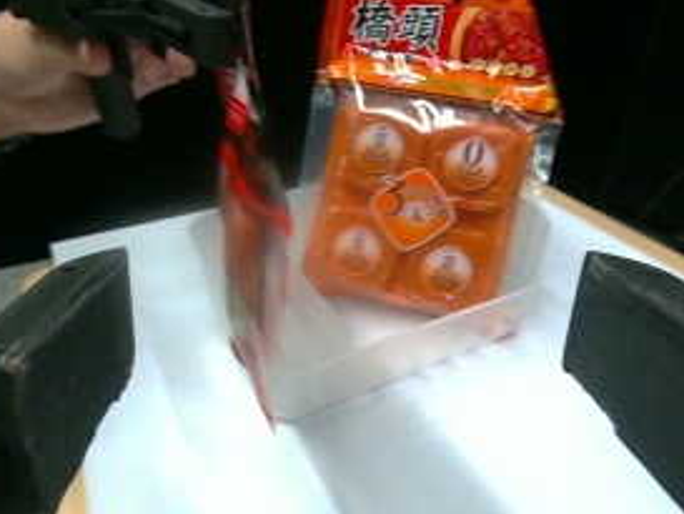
Compare point 334,327 with point 81,379: which one is closer to the camera?

Between point 334,327 and point 81,379, the one closer to the camera is point 81,379.

Taking depth into account, what's the distance between point 387,184 and point 144,297?

A string stretched from point 387,184 to point 144,297 would measure 9.1 inches.

Depth estimate for point 444,166, please.

The range from the camera to point 444,166 is 15.9 inches.

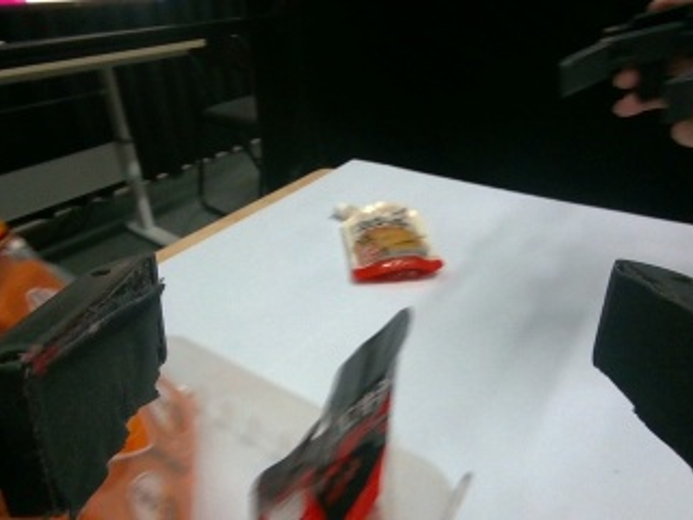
Compare point 72,373 with point 490,443: which one is closer to the camera?

Between point 72,373 and point 490,443, the one closer to the camera is point 72,373.

Taking depth into account, what's the distance between point 295,226 and point 490,443?

A string stretched from point 295,226 to point 490,443 would measure 13.8 inches.

Depth estimate for point 330,176, please.

The range from the camera to point 330,176 is 28.3 inches.

